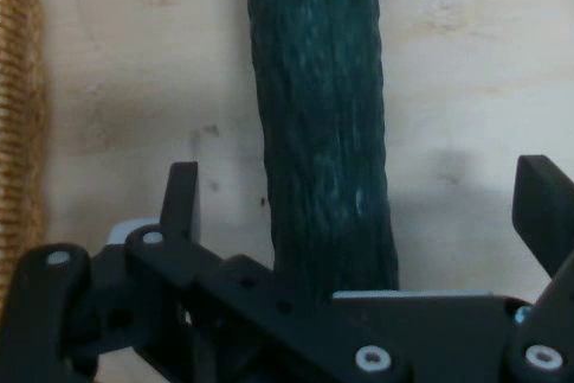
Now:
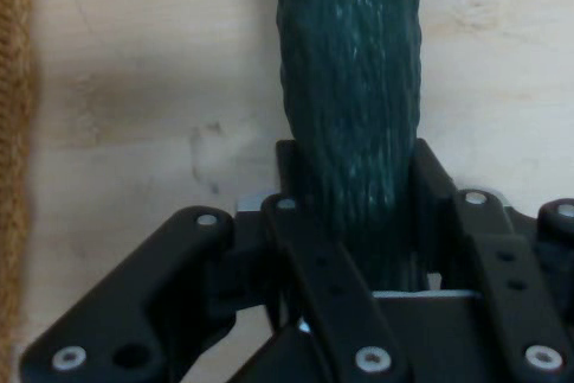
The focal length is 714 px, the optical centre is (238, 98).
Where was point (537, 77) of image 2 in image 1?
[504, 71]
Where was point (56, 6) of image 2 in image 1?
[63, 25]
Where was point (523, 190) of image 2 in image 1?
[495, 175]
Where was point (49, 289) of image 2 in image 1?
hidden
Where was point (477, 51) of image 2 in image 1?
[448, 50]
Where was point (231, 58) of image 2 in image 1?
[225, 66]
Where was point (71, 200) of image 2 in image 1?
[83, 202]
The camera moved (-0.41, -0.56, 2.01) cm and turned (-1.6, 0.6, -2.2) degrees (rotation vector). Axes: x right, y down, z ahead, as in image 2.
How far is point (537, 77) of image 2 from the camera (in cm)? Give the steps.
In image 1: (504, 71)
Lens distortion: small
Without the rotation = (504, 71) rotated by (1.6, -0.6, 2.2) degrees = (497, 61)
Shift in x = 497 - 537 = -40 px
Pixels from centre = 497 - 238 = 259 px
Depth = (focal length × move right - pixels from centre × move ahead) / shift = (714 × (-0.41) - 259 × 2.01) / (-40) = (-292.74 - 520.59) / (-40) = -813.33 / (-40) = 20.3 cm
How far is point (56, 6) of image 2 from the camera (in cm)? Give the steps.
In image 1: (63, 25)
Lens distortion: small
Without the rotation = (63, 25) rotated by (1.6, -0.6, 2.2) degrees = (58, -2)
Shift in y = -2 - 6 = -8 px, too small to triangulate
Depth by eye ≈ 23.2 cm
